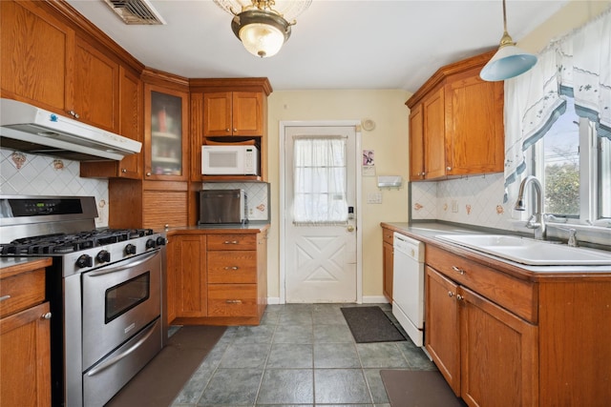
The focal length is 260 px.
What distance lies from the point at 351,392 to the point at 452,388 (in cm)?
59

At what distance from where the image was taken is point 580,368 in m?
0.98

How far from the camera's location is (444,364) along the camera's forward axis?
1.65 m

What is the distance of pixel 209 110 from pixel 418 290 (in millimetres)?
2540

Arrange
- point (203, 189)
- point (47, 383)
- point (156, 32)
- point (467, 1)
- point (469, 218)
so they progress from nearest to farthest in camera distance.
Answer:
point (47, 383) < point (467, 1) < point (156, 32) < point (469, 218) < point (203, 189)

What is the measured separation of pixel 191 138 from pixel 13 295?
192 centimetres

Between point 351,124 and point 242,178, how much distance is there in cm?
139

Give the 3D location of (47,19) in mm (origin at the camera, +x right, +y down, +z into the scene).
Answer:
(-1559, -1112, 1590)

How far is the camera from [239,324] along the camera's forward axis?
8.15ft

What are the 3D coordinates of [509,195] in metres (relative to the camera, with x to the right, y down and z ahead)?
(1.48, -0.06, 1.92)

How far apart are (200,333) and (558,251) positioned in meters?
2.64

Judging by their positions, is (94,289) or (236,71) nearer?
(94,289)

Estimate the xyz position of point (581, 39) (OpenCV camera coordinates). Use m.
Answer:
(1.49, -0.89, 1.42)

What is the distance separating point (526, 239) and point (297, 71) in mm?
2313

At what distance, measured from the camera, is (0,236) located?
159cm

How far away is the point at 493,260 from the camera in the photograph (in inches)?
46.3

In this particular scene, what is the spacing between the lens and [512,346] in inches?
43.1

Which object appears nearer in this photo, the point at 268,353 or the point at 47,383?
the point at 47,383

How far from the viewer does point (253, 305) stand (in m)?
2.44

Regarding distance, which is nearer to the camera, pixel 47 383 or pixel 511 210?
pixel 47 383

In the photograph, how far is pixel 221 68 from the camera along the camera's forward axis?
2467 mm

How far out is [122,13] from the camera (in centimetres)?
173

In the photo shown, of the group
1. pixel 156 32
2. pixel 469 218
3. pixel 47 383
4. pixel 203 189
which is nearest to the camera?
pixel 47 383
